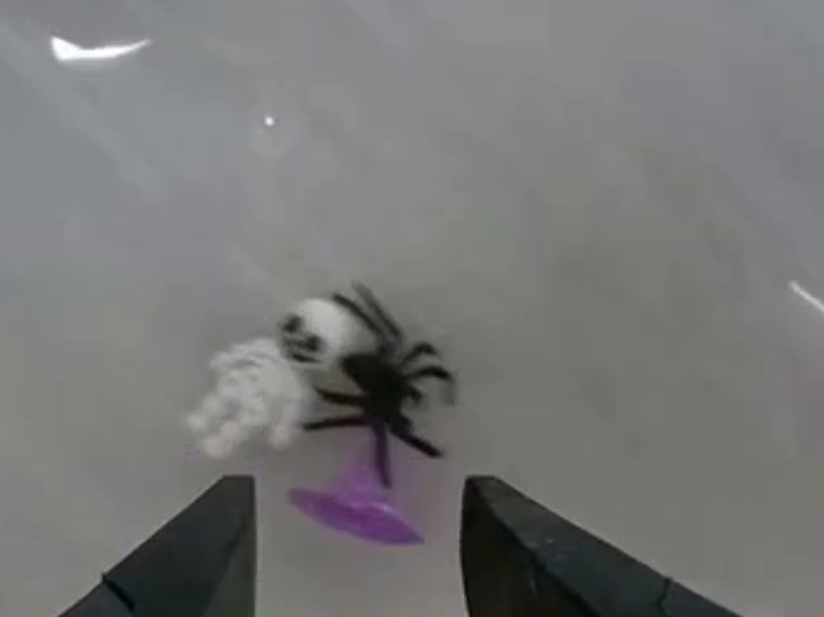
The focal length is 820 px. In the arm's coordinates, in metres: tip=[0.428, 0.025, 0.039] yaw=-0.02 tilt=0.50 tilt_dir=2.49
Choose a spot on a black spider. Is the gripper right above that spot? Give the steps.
Black spider: pixel (385, 373)
Spot straight below the gripper: (445, 481)
Gap right in the image ≈ -0.009 m
Gap up in the image ≈ 0.019 m
Image right, in the arm's axes = (cos(yaw), sin(yaw)) = (cos(-0.02), sin(-0.02)) = (1.000, -0.020)
Image up, in the arm's axes = (-sin(yaw), cos(yaw)) = (0.020, 1.000)
Move = gap right · image right + gap up · image up = -0.009 · (1.000, -0.020) + 0.019 · (0.020, 1.000) = (-0.009, 0.019) m
New position = tip + move = (0.428, 0.025) + (-0.009, 0.019) = (0.419, 0.044) m
Distance to move = √((-0.009)² + 0.019²) = 0.021 m
Lined up (within 0.02 m)? 0.021 ≥ 0.02, so no
